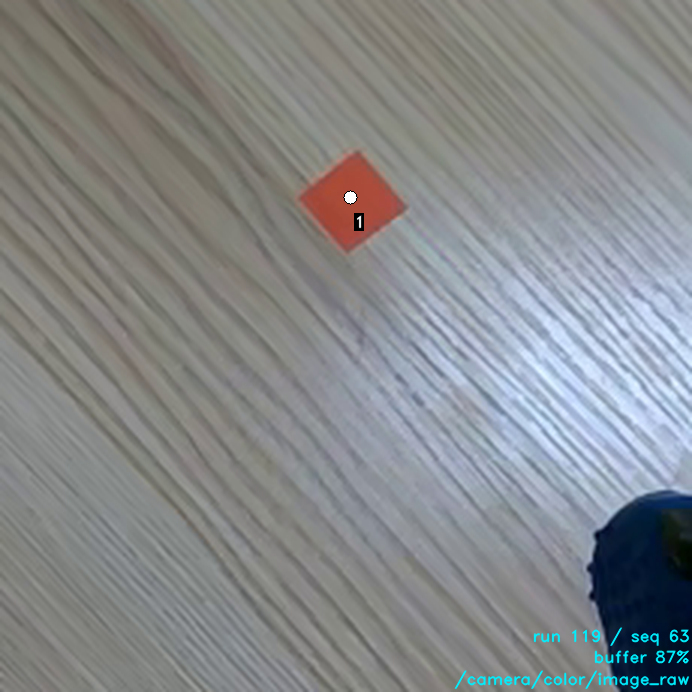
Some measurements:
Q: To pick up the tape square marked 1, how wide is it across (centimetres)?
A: 2.1
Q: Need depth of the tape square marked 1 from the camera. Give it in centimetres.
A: 29.6
